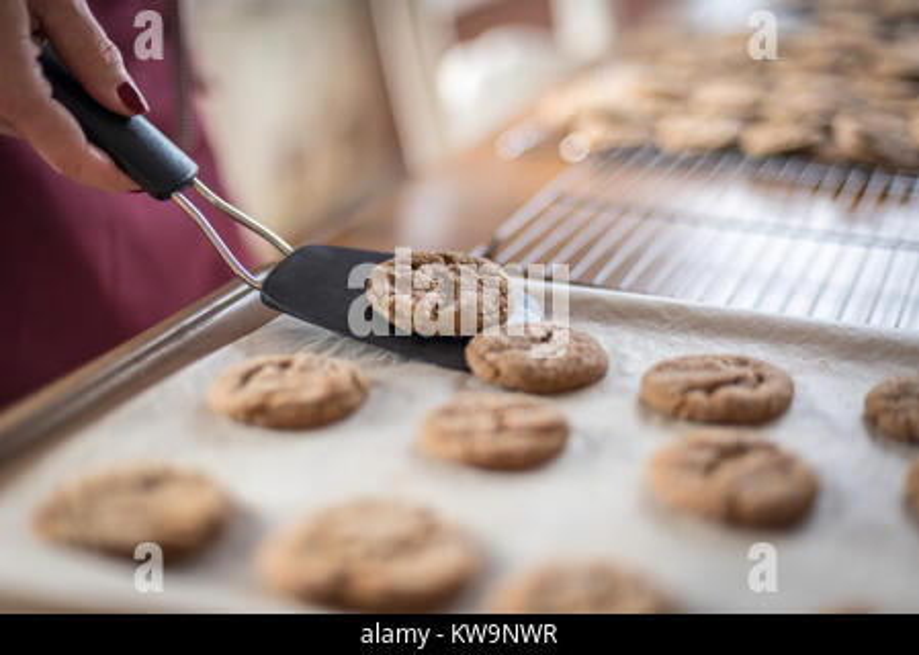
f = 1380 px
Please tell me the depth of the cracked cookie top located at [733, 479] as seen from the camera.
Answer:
50 cm
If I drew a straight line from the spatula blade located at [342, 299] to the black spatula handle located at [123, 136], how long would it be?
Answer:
12 cm
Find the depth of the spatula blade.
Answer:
62 cm
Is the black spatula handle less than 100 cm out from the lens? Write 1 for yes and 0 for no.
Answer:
1
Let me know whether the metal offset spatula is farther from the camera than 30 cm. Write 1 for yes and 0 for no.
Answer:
1
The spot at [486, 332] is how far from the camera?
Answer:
60 cm
